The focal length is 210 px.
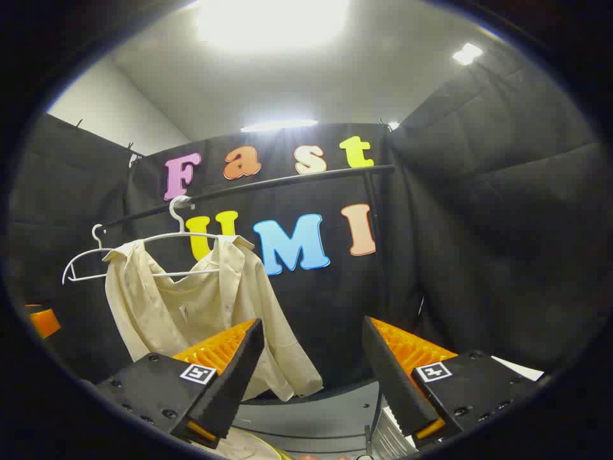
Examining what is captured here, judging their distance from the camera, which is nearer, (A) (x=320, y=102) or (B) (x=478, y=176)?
(B) (x=478, y=176)

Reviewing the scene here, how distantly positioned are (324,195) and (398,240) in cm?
49.4

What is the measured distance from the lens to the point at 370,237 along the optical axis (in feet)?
3.468

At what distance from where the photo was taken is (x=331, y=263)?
102.6cm

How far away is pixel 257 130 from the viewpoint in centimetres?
115.8

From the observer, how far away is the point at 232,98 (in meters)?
1.804

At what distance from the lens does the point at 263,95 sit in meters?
1.852

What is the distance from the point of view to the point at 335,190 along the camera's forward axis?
109.9 cm

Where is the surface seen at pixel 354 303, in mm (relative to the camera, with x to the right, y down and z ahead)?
(255, 450, 1012)

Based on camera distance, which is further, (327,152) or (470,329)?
(327,152)

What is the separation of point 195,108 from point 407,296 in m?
3.021

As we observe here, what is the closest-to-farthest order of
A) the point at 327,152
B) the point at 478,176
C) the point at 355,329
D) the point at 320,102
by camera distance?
the point at 478,176, the point at 355,329, the point at 327,152, the point at 320,102

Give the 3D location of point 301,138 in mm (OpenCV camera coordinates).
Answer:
(-38, -652, 1163)

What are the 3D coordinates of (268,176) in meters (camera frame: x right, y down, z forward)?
(-0.214, -0.343, 1.096)

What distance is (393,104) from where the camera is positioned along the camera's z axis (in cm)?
208.9

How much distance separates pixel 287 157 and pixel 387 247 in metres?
0.816

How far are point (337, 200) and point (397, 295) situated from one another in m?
0.697

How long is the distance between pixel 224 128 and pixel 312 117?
4.038 ft

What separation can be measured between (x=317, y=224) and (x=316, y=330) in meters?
0.651

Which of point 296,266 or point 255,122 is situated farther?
point 255,122

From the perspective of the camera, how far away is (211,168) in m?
1.091

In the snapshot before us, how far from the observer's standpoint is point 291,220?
3.447 feet

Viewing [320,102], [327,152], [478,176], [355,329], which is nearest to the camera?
[478,176]
